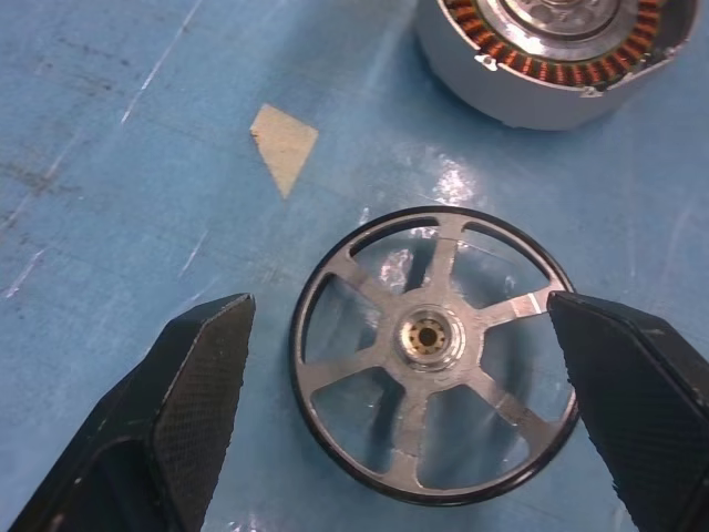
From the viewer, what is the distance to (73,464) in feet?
0.183

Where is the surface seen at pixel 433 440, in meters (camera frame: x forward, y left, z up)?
(0.137, -0.026, -0.054)

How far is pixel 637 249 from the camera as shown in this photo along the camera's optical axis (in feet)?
0.520

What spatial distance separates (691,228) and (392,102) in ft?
0.407

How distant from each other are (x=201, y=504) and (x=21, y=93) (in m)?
0.173

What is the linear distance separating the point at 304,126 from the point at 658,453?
14.4 centimetres

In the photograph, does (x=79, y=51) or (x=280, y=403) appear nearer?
(x=280, y=403)

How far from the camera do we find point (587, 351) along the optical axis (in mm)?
85

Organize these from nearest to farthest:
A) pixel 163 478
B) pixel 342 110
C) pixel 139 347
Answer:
pixel 163 478 → pixel 139 347 → pixel 342 110

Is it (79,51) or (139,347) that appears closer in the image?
(139,347)

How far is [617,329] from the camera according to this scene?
3.00 inches

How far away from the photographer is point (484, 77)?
14.3cm

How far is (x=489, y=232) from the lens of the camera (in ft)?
0.434

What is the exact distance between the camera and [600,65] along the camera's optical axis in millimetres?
144

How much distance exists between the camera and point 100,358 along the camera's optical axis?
14.2 centimetres

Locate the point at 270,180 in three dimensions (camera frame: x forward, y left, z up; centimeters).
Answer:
(15.9, 3.0, 3.3)

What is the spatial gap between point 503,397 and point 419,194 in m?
0.077

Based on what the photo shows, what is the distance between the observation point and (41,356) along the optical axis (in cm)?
14.2

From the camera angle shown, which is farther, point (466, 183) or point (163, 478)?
point (466, 183)

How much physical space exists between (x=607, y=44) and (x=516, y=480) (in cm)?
14.3

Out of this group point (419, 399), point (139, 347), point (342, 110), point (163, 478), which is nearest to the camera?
point (163, 478)

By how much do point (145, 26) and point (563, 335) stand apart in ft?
0.610

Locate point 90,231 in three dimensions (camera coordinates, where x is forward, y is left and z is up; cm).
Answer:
(15.2, 9.2, 1.4)
